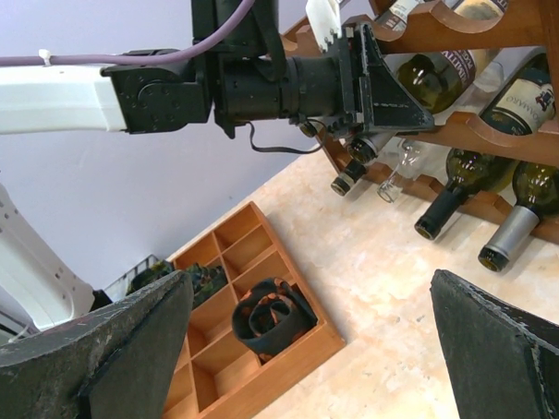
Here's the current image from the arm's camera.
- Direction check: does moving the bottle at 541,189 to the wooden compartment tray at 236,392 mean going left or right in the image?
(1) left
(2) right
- 1
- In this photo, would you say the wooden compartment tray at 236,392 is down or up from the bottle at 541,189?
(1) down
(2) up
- 1
